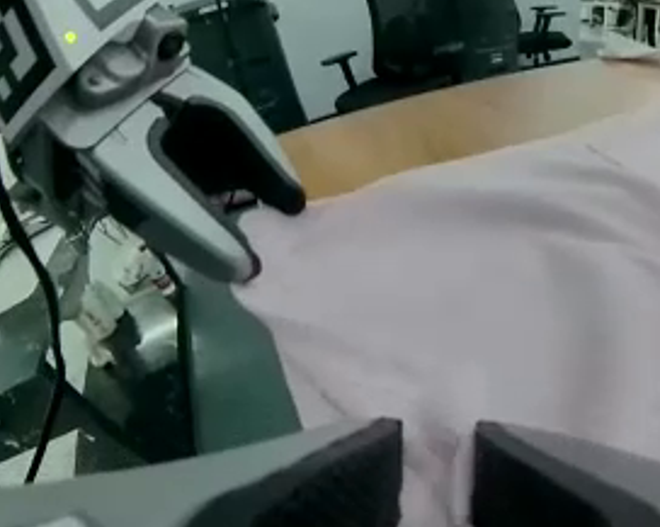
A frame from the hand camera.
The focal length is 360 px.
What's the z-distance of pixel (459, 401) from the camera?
12.5 centimetres or so.
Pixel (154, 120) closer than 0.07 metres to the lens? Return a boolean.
false
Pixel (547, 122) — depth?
30.2 centimetres.
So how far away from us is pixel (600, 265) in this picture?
Pixel (600, 265) sits about 12.9 centimetres away.
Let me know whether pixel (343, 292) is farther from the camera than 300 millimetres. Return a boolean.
false
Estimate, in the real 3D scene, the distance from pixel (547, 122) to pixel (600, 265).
About 24.3 centimetres.
